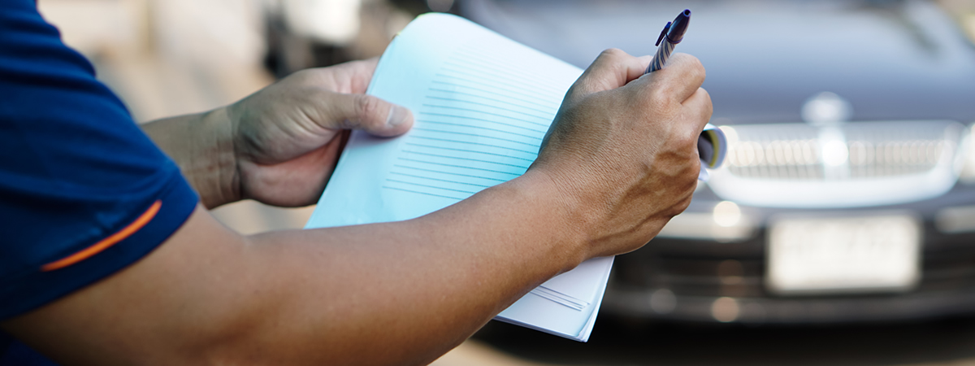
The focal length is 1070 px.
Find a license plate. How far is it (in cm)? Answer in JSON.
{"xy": [843, 254], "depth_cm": 235.1}
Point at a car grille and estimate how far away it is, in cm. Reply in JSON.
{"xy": [853, 150], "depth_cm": 245.5}
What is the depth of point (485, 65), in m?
1.378
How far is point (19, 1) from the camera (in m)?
0.913
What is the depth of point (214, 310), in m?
0.956
